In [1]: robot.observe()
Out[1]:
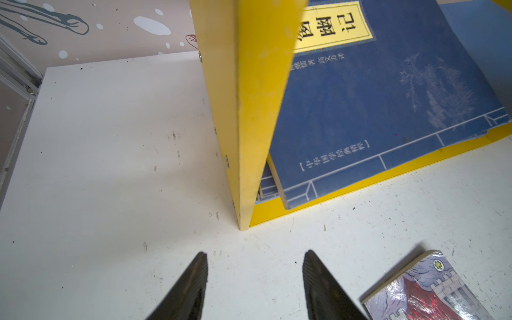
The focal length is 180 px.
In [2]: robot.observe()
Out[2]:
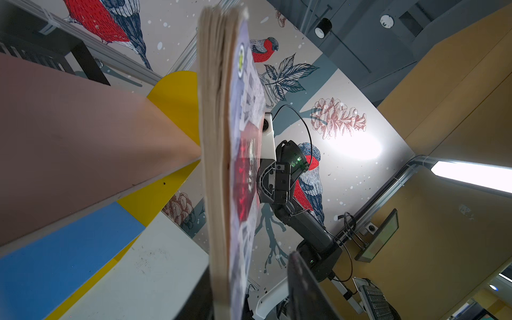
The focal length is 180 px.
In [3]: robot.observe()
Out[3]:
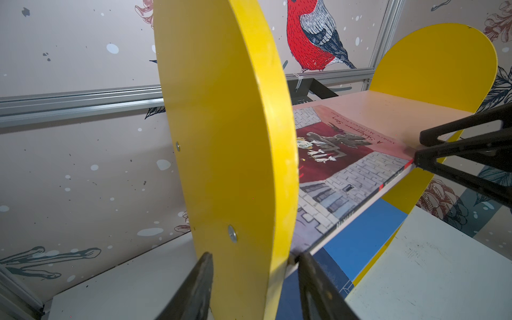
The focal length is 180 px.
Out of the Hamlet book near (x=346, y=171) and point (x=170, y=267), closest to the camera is the Hamlet book near (x=346, y=171).
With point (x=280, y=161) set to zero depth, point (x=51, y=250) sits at three hundred thirty-eight millimetres.
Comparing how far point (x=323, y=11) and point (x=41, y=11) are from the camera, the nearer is point (x=41, y=11).
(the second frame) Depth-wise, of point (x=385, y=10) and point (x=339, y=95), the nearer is point (x=339, y=95).
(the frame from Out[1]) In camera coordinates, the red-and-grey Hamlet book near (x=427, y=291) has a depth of two hundred twenty-nine millimetres.
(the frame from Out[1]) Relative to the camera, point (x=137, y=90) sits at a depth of three hundred fifty-six millimetres.
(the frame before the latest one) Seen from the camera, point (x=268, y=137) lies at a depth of three hundred eight millimetres.
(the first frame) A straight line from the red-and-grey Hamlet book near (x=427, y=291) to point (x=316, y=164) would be two hundred sixty-eight millimetres long.
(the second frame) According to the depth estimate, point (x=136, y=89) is six hundred ninety-four millimetres from the camera.
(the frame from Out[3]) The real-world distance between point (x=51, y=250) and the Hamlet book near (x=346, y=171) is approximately six hundred sixteen millimetres.
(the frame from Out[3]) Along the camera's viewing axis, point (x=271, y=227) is seventy-four millimetres out.
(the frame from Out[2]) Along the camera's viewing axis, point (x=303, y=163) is three hundred eighty-seven millimetres out.
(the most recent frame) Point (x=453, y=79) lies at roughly three hundred fifty millimetres from the camera.
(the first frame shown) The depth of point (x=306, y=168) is one hundred nine millimetres.
